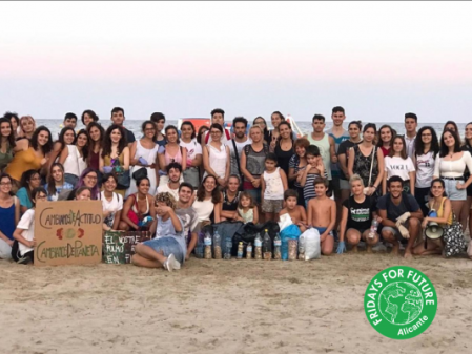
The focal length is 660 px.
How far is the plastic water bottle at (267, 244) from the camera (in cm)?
828.9
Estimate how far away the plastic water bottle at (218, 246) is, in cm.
828.9
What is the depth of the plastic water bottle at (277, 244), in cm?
826.6
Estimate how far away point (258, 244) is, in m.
8.273
